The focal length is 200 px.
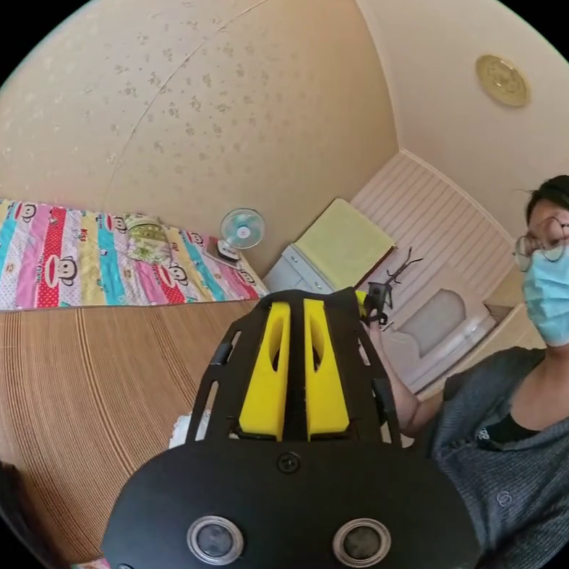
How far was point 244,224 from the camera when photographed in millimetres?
1544

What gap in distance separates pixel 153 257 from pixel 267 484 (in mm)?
1276

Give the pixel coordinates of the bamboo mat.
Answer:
(92, 384)

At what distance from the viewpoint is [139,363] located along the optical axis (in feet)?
1.960

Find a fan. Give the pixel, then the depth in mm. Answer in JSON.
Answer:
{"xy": [242, 228], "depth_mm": 1565}

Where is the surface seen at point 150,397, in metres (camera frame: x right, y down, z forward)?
(-0.463, 0.365, 0.536)

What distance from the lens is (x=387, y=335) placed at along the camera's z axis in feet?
8.252

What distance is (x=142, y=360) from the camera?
0.615m

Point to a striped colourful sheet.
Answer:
(56, 268)

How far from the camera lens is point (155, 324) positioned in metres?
0.769

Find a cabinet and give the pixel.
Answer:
(324, 261)

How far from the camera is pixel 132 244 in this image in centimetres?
97.5

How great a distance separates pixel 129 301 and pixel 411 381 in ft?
10.441

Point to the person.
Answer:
(541, 413)

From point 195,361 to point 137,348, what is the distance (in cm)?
25.2

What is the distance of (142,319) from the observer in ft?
2.424

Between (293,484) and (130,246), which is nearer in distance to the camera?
(293,484)

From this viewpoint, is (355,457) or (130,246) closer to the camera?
(355,457)

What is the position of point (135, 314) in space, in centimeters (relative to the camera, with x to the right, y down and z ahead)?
(-63.3, 11.1, 72.9)

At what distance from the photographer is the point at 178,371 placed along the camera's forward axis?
2.269ft

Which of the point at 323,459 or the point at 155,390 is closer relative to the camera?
the point at 323,459

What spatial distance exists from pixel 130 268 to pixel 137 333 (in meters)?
0.393

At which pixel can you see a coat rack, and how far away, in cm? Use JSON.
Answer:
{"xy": [400, 272], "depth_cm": 239.7}
